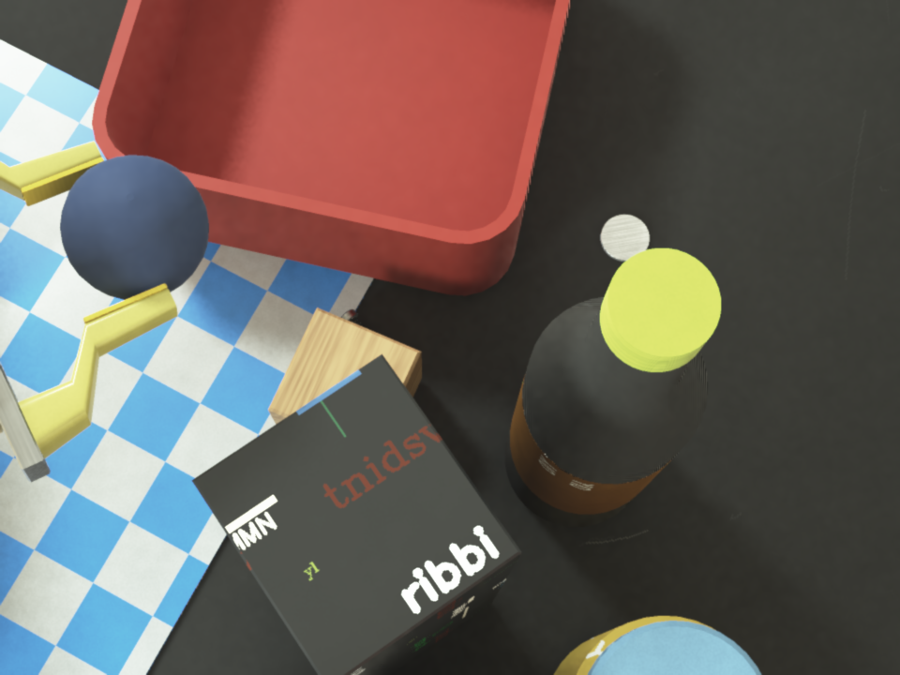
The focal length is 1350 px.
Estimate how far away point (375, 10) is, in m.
0.63
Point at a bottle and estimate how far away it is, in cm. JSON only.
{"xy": [613, 390], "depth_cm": 39.8}
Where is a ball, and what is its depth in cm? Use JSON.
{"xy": [134, 226], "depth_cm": 35.2}
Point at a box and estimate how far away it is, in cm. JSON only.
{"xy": [361, 526], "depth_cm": 37.9}
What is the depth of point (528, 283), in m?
0.60
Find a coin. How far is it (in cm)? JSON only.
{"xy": [624, 237], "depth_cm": 60.4}
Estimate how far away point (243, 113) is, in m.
0.61
